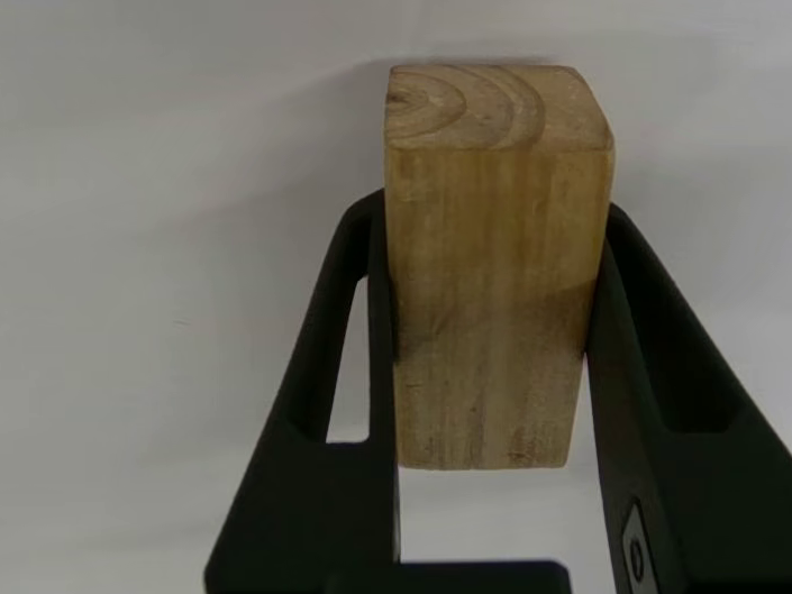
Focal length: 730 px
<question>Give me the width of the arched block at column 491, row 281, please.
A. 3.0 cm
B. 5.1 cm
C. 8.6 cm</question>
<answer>A.</answer>
